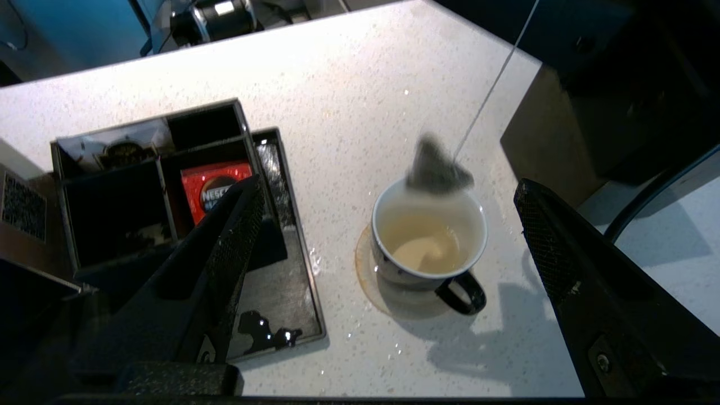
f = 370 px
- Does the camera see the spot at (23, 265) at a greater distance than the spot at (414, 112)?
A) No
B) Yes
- A
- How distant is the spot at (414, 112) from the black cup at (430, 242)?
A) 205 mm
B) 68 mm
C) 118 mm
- A
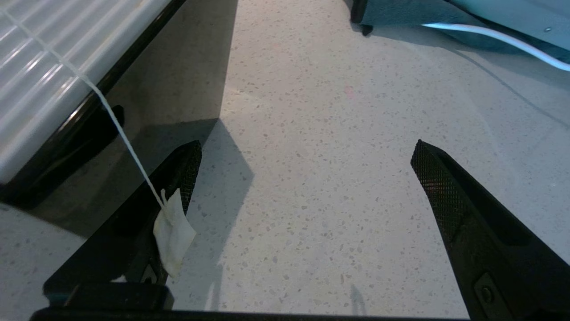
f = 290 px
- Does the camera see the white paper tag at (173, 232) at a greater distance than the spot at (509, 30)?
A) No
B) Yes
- A
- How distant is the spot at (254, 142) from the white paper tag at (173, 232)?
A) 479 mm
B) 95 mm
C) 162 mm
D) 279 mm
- C
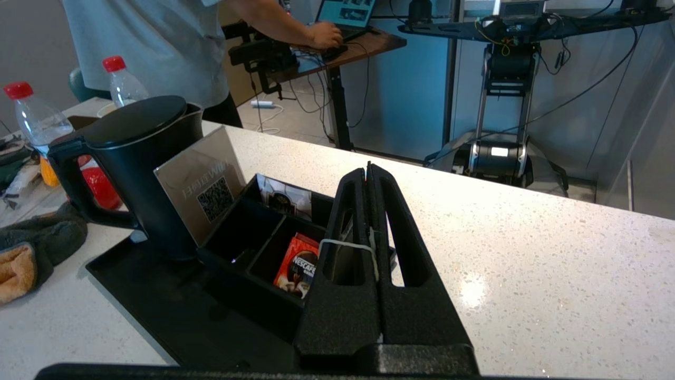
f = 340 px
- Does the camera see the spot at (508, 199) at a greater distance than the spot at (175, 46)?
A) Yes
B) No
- B
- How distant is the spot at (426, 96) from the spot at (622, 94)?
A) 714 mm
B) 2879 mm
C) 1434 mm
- A
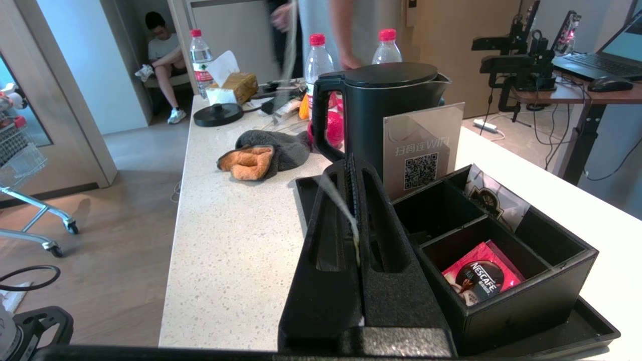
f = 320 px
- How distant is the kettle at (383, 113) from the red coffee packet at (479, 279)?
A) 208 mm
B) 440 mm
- A
